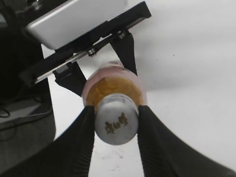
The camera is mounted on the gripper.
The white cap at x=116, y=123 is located 8 millimeters from the end effector's fingertips.
